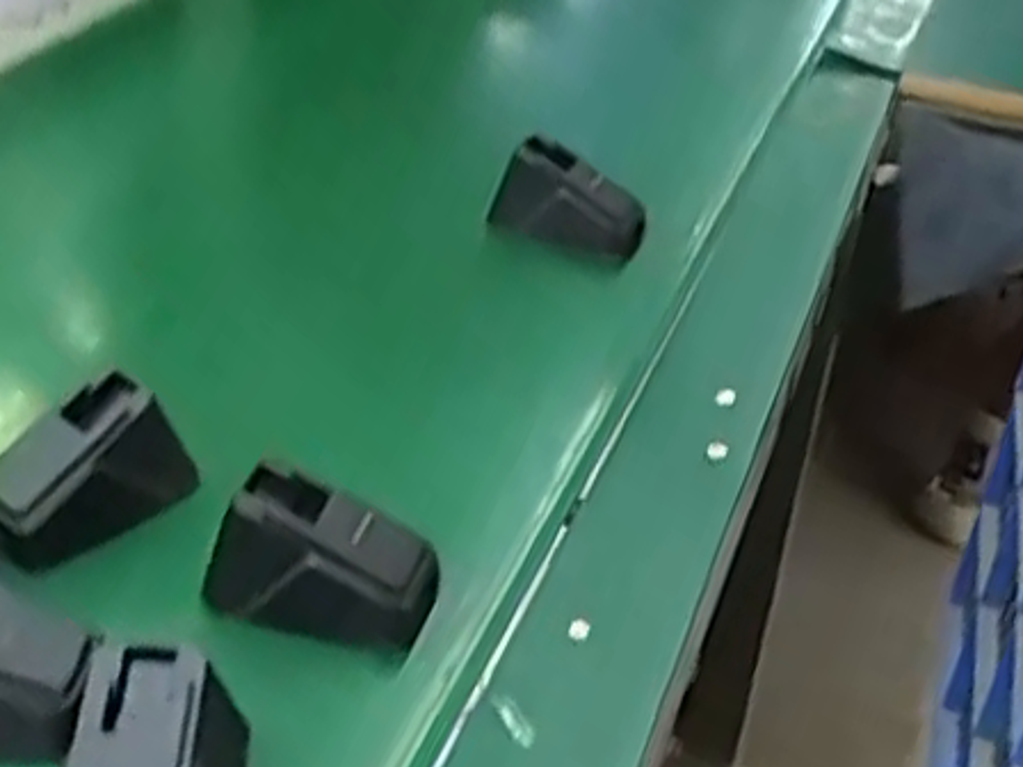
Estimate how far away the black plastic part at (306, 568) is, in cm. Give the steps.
Opposite edges: (218, 530), (435, 600)
Real span ≈ 7.0 cm
Span in pixels = √((435 − 218)² + (600 − 530)²) = 228 px
Focal length ≈ 1380 px
Depth = focal length × real span ÷ span in pixels = 1380 × 7.0 ÷ 228 = 42.4 cm
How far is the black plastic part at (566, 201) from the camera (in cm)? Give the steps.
Opposite edges: (502, 177), (645, 226)
Real span ≈ 6.9 cm
Span in pixels = √((645 − 502)² + (226 − 177)²) = 151 px
Depth = focal length × real span ÷ span in pixels = 1380 × 6.9 ÷ 151 = 63.1 cm
